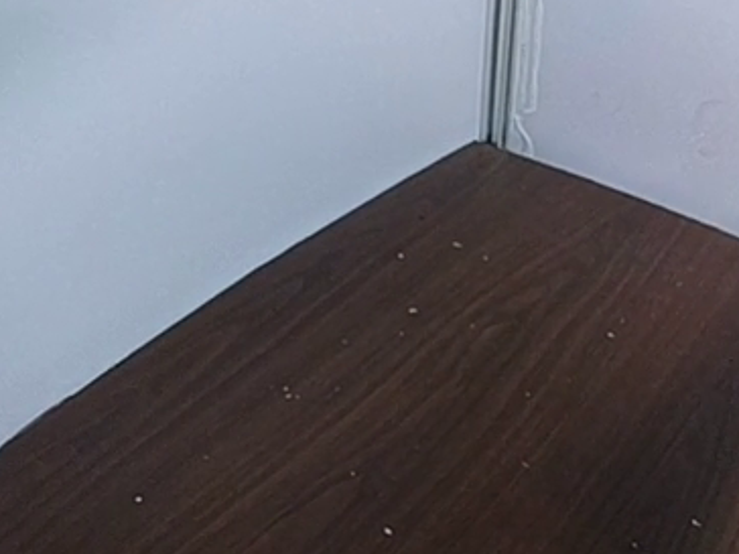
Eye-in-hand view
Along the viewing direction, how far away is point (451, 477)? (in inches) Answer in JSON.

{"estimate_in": 17.6}

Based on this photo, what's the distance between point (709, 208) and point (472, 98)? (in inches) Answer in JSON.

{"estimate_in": 12.8}

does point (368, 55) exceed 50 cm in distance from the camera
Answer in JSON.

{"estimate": true}

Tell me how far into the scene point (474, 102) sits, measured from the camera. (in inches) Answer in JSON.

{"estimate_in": 33.5}

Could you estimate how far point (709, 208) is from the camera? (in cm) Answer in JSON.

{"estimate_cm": 75.0}

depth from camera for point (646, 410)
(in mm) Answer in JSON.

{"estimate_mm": 481}

